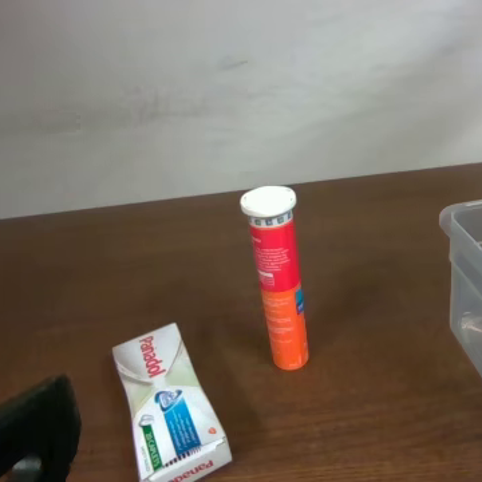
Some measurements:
Direction check: does moving the box at 178,434 to the white cap at 268,201 mean going left or right in the image? -> Right
Down or up: in the picture, where is the white cap at 268,201 compared with the box at 178,434? -> Up
Would going 4.2 centimeters forward take the gripper's fingertips beyond the box at 178,434? -> No
